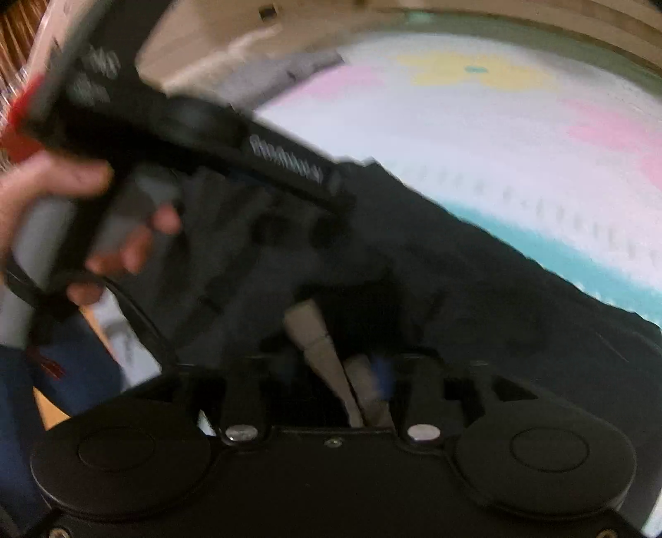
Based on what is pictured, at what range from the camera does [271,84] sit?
21.11 inches

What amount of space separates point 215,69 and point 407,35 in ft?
1.86

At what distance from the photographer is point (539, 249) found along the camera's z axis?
231 mm

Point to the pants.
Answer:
(475, 289)

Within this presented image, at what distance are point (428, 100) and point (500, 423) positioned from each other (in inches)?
19.29

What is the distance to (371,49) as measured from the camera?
0.67m

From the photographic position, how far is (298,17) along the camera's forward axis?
850mm

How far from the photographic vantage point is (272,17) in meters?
0.88

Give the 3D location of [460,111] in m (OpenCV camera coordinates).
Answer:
(0.179, -0.239, 0.388)

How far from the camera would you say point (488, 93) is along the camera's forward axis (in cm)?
41.3

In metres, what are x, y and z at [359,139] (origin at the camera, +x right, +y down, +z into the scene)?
(0.027, -0.178, 0.386)

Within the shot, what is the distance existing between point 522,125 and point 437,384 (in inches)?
16.69

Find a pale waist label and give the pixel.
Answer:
(314, 335)

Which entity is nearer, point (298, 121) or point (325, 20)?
point (298, 121)

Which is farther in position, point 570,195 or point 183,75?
point 183,75

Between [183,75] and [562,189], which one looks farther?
[183,75]

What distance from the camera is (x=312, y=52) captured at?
75.1 centimetres

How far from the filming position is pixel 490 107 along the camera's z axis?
0.38 meters

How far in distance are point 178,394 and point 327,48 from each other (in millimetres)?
988
